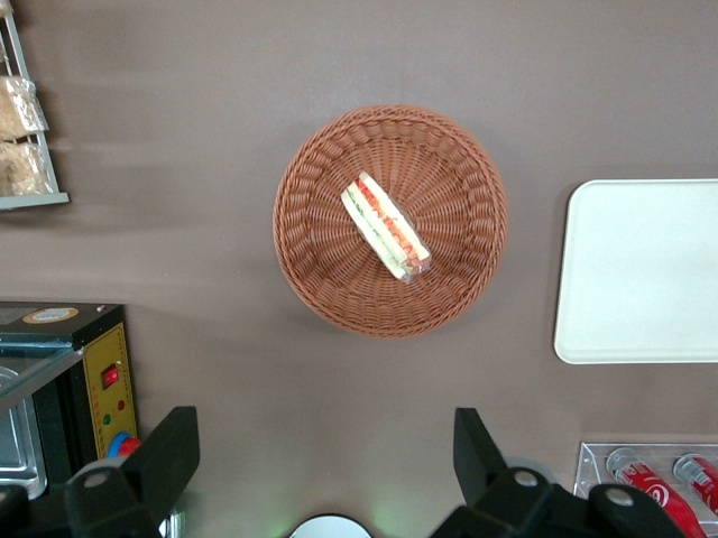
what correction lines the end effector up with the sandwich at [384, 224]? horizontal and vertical The horizontal and vertical correction to target the sandwich at [384, 224] is 3.9 centimetres right and 5.3 centimetres up.
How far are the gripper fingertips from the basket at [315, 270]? Distance from the claw tips to the basket at [315, 270] is estimated at 43.8 centimetres.
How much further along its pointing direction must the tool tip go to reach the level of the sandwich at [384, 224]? Along where the gripper points, the separation between its tips and the sandwich at [384, 224] is 34.0 centimetres.
